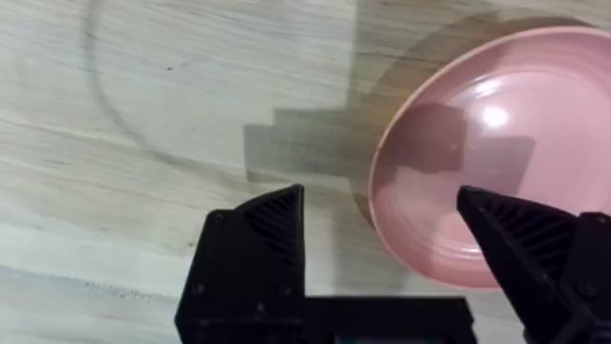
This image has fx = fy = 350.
In this picture, how far from the camera is point (453, 289), in inches? A rough figure will do.
11 inches, roughly.
Going by depth from the camera, is point (609, 194) the nearer one relative to point (110, 267)?
yes
In three-dimensional space, how far apart are point (473, 32) and point (110, 267), in inches? A rough figure will do.
roughly 12 inches
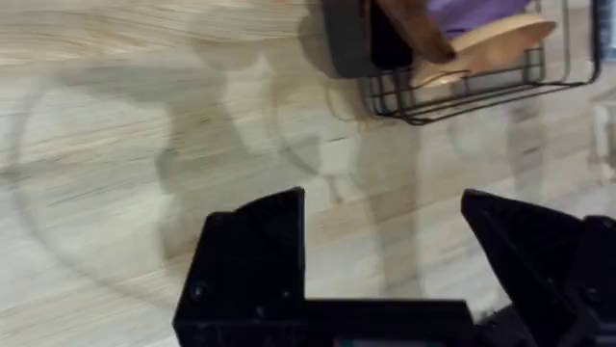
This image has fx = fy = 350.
In this picture, how far from the camera is point (195, 72), in inches? A rough figure will do.
16 inches, roughly.
Going by depth from the camera, is point (372, 243) the nearer one relative to point (84, 24)?
no
In three-dimensional space, how far apart are point (313, 104) and point (371, 113), in inches? A rough figure will do.
roughly 4 inches
